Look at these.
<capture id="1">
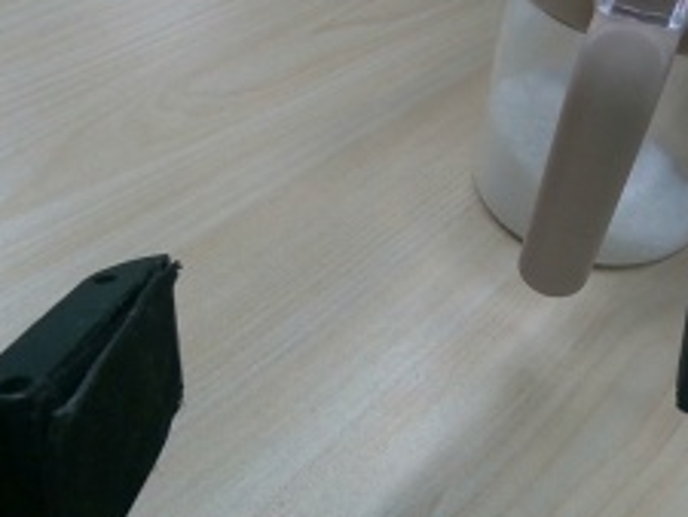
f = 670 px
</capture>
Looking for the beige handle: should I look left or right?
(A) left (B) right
B

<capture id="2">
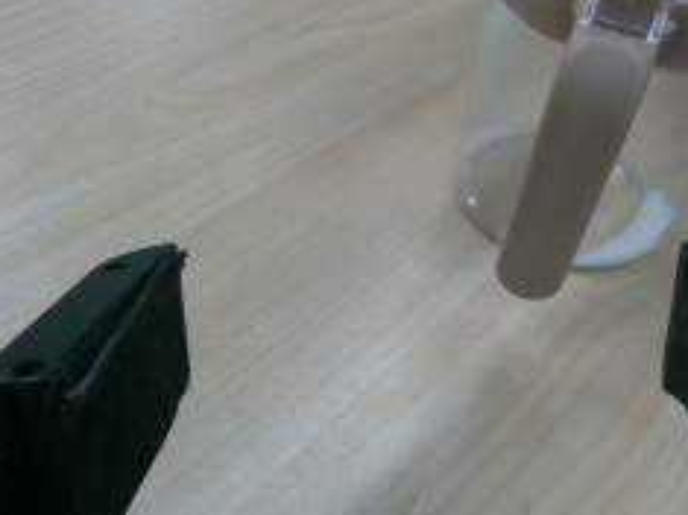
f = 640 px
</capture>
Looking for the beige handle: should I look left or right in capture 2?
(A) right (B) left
A

